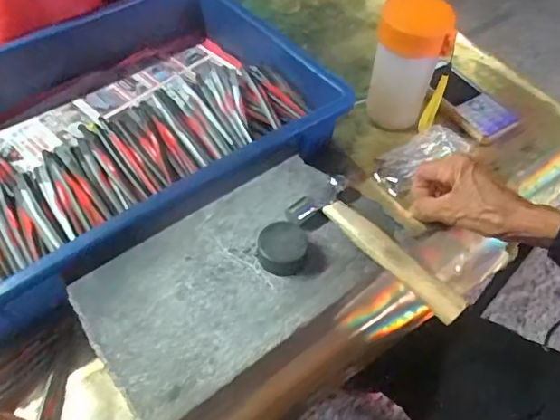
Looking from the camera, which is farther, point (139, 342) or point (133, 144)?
point (133, 144)

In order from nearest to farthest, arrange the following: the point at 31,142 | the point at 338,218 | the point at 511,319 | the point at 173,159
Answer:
the point at 338,218
the point at 173,159
the point at 31,142
the point at 511,319

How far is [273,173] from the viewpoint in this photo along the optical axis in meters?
0.452

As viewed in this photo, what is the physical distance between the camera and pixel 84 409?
38.3 cm

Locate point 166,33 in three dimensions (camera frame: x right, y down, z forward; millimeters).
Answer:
(-139, -216, 620)

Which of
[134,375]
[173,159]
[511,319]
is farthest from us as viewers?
[511,319]

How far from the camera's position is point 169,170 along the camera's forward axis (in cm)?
45.8

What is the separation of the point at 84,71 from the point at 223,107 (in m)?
0.210

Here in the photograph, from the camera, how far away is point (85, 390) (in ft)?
1.288

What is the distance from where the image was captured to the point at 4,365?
38.8cm

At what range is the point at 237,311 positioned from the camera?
0.370 m

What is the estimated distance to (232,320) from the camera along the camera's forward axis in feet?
1.198

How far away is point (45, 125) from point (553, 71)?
5.045 feet

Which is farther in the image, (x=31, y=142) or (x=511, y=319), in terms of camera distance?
(x=511, y=319)

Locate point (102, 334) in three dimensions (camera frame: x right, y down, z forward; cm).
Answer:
(-12.5, 8.8, 35.7)

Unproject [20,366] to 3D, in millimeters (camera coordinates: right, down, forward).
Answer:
(-200, 120, 391)

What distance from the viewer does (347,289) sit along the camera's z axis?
386mm

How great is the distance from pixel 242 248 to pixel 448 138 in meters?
0.270

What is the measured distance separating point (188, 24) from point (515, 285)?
833 millimetres

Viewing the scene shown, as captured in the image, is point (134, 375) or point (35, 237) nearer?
point (134, 375)

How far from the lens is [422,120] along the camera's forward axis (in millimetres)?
549

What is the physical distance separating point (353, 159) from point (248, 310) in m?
0.239

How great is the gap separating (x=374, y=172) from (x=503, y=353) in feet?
0.707
